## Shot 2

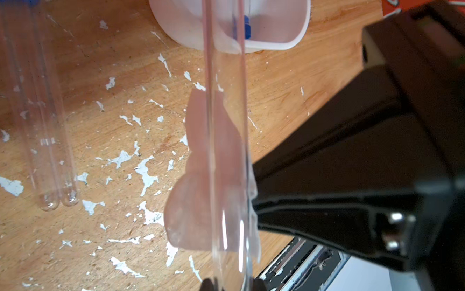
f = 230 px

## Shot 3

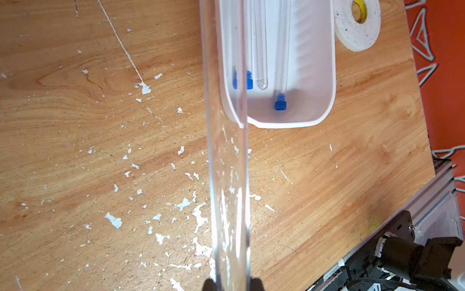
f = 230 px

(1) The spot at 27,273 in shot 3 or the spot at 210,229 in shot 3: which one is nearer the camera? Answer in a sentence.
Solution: I'd say the spot at 27,273 in shot 3.
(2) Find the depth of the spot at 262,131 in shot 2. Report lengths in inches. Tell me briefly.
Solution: Roughly 12.1 inches from the viewpoint.
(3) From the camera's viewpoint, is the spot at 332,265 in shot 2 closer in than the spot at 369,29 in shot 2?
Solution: no
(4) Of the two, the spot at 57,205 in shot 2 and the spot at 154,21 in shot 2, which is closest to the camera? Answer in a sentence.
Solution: The spot at 57,205 in shot 2 sits closer.
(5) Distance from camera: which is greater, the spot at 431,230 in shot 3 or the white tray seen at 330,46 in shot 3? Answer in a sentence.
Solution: That would be the spot at 431,230 in shot 3.
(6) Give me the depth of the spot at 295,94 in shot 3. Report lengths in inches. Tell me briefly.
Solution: Maybe 13.9 inches.
